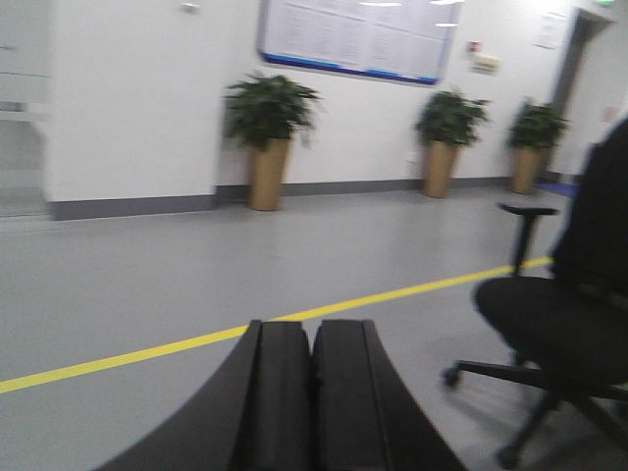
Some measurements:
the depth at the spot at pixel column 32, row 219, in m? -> 2.56 m from the camera.
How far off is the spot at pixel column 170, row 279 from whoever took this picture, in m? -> Approximately 2.15 m.
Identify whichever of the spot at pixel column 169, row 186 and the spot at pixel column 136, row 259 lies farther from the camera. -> The spot at pixel column 169, row 186 is deeper.
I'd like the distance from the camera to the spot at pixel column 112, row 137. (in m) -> About 2.52 m.
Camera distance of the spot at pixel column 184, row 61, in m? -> 2.60 m, roughly.
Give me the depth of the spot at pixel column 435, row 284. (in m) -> Its depth is about 2.43 m.
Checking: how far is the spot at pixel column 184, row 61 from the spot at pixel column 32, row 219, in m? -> Roughly 1.16 m.
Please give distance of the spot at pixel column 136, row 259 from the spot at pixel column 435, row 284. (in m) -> My estimate is 1.46 m.
